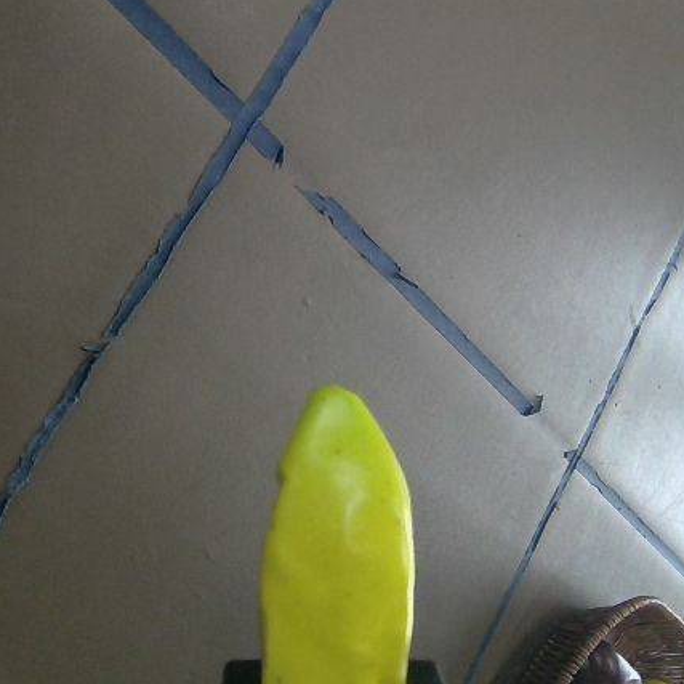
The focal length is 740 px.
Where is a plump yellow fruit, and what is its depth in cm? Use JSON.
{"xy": [337, 572], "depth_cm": 13.8}
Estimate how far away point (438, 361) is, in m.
0.422
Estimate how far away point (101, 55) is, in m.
0.261
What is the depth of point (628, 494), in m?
0.629
